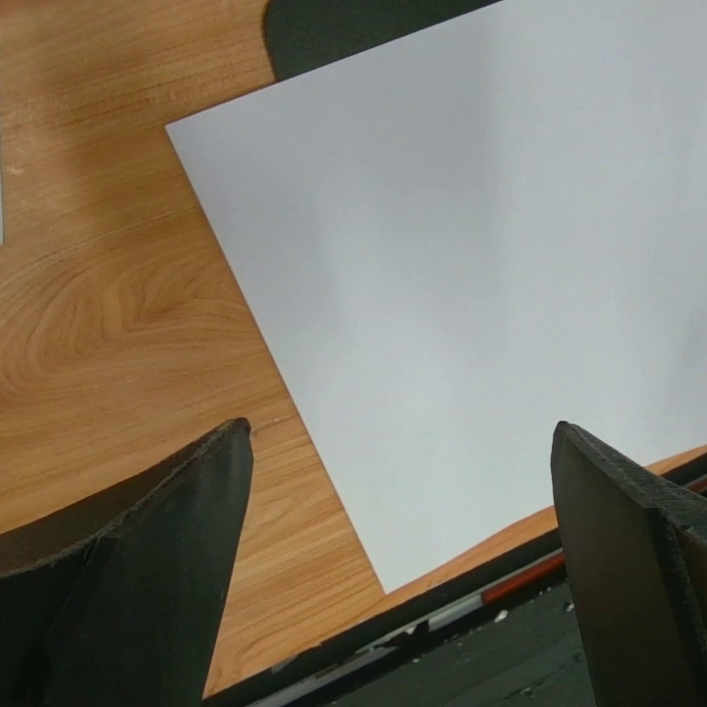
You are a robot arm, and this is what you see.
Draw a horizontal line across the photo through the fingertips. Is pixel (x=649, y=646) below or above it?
below

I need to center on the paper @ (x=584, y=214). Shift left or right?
right

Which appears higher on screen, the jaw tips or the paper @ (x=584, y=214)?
the paper @ (x=584, y=214)

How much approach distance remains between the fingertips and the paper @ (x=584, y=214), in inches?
4.7 inches

